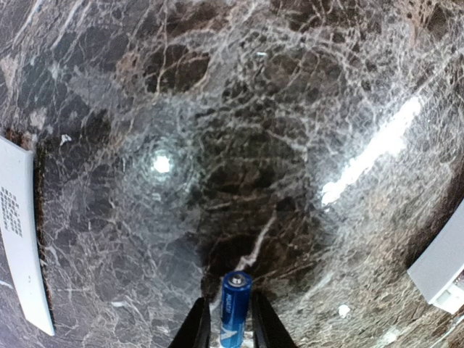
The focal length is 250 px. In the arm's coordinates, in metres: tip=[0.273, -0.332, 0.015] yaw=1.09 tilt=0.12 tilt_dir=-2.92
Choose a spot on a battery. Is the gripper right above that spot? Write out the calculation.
Battery: pixel (237, 282)
Spot straight below the gripper: (231, 306)
Gap right in the picture ≈ 0.002 m
Gap up in the picture ≈ 0.019 m
Picture right, in the arm's axes = (cos(yaw), sin(yaw)) = (cos(1.09), sin(1.09)) = (0.462, 0.887)
Picture up, in the arm's axes = (-sin(yaw), cos(yaw)) = (-0.887, 0.462)
Move = gap right * picture right + gap up * picture up = 0.002 * (0.462, 0.887) + 0.019 * (-0.887, 0.462) = (-0.016, 0.011) m
Goal = tip + move = (0.273, -0.332) + (-0.016, 0.011) = (0.257, -0.321) m
Length of the move = sqrt((-0.016)^2 + 0.011^2) = 0.019 m
Lined up (within 0.02 m)? 0.019 < 0.02, so yes
